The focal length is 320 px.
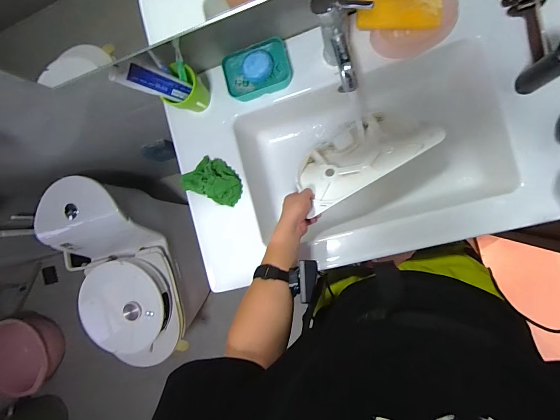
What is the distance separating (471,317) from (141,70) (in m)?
0.636

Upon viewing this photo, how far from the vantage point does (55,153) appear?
1077 millimetres

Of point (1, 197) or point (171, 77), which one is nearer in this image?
point (171, 77)

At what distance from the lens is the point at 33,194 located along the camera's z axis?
1.169m

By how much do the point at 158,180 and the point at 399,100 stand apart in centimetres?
108.4

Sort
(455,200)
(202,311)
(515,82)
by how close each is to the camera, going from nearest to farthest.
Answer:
(515,82) < (455,200) < (202,311)

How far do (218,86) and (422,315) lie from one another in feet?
2.175

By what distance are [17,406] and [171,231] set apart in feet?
3.801

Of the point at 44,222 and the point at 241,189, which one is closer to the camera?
the point at 241,189

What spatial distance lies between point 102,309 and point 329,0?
1123 millimetres

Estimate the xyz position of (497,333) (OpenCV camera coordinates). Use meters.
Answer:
(0.248, 0.141, 0.364)

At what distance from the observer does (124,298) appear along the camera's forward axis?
107.4cm

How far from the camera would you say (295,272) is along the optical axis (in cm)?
52.5

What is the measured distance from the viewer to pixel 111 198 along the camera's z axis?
1077 mm

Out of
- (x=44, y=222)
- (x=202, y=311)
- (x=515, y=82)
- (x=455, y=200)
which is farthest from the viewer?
(x=202, y=311)

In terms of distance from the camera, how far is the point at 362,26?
0.579 metres

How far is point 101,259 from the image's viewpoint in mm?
1200

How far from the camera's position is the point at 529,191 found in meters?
0.572

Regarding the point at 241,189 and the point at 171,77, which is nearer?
the point at 171,77

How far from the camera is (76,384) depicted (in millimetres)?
1624

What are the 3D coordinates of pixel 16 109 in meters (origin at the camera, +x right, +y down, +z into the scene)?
(-0.673, -0.256, 0.814)

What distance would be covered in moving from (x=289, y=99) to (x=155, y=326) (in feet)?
2.833

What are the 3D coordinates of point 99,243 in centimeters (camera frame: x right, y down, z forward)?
(-66.4, 12.3, 117.2)
